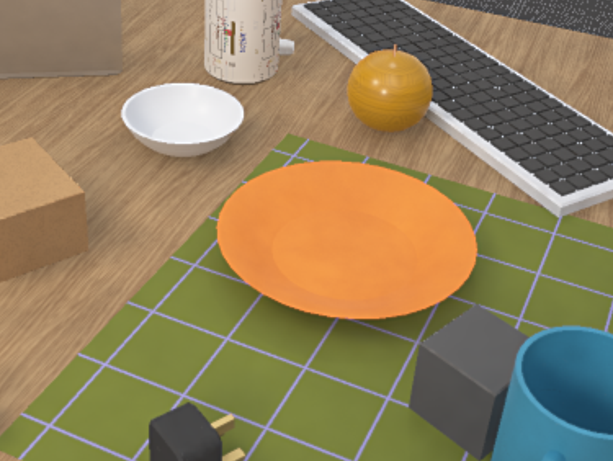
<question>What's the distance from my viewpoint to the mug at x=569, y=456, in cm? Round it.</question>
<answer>48</answer>
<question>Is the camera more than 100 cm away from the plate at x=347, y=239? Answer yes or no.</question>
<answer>no</answer>
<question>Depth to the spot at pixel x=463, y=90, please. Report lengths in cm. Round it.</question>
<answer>94</answer>
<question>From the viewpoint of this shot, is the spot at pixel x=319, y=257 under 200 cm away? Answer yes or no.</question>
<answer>yes</answer>
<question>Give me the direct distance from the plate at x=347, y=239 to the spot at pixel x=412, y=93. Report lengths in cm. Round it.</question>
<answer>17</answer>
